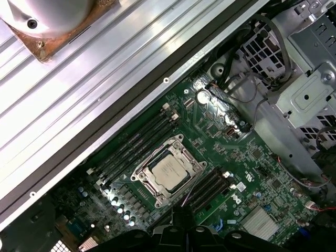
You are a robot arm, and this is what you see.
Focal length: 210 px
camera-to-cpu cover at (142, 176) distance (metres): 0.309
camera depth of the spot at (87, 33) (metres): 0.329
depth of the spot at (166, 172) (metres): 0.309
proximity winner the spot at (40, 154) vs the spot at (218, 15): spot at (218, 15)
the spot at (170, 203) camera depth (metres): 0.317
